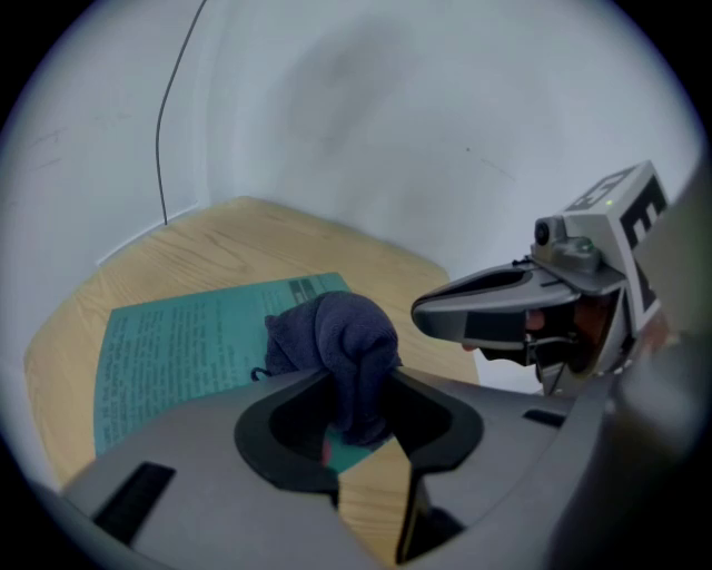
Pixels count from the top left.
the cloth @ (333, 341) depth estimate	9.2 cm
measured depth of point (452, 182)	30.1 cm
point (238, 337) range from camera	11.3 cm
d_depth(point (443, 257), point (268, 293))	25.9 cm
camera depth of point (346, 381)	8.7 cm
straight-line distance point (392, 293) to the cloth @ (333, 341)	19.2 cm
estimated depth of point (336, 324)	9.6 cm
